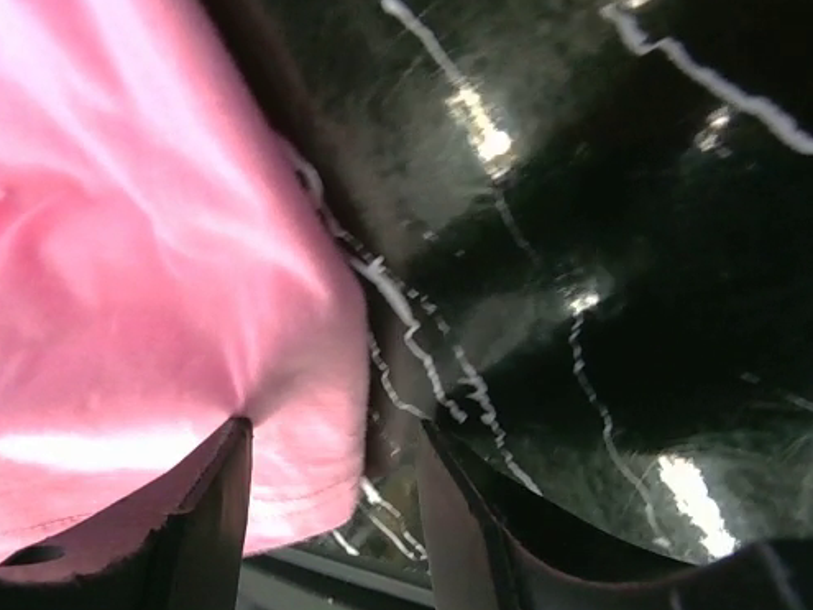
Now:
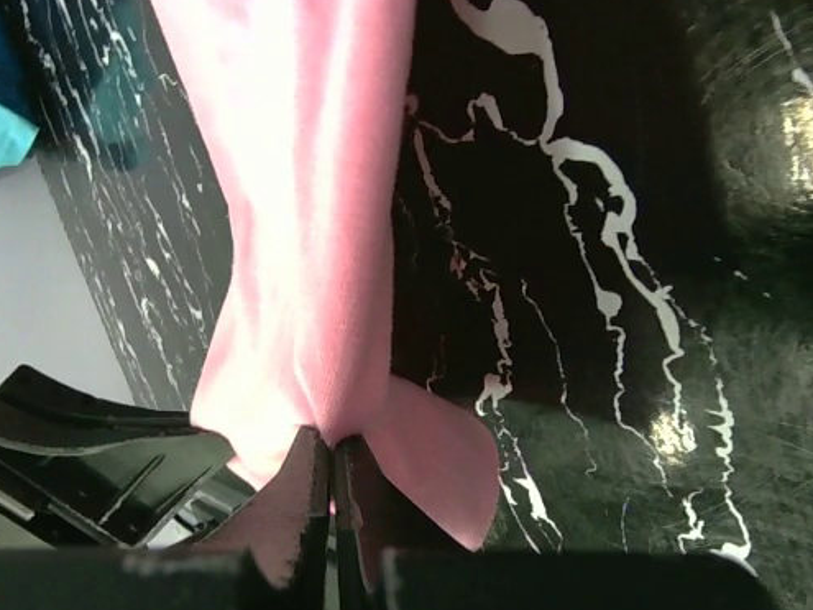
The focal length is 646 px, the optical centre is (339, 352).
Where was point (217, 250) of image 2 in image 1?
hidden
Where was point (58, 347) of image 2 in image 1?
out of view
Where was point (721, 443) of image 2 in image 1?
[487, 411]
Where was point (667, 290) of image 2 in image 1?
[383, 264]
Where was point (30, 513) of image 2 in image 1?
out of view
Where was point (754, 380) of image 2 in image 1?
[489, 345]
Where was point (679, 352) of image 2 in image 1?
[418, 327]
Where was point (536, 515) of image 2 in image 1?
[375, 501]
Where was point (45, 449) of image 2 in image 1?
out of view
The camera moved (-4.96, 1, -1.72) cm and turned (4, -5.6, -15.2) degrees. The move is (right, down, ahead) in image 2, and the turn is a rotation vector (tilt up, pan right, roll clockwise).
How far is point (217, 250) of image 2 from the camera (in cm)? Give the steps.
Match in image 1: hidden, so can't triangulate
Depth ≈ 36.8 cm
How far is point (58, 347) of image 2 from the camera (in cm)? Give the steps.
Match in image 1: out of view, so can't triangulate
Depth ≈ 80.3 cm
